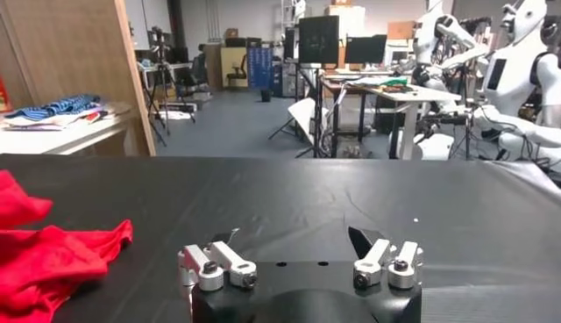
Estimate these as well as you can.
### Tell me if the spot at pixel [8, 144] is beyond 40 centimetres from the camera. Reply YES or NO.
YES.

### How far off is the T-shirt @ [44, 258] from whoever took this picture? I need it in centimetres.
About 30.9 centimetres.

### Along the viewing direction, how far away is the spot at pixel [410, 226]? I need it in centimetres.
About 41.1 centimetres.

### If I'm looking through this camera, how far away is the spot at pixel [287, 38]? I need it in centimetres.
About 287.1 centimetres.

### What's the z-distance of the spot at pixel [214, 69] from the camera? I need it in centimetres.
About 692.6 centimetres.

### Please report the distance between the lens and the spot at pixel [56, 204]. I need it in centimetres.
About 48.5 centimetres.

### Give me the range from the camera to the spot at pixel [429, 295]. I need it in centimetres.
About 29.6 centimetres.

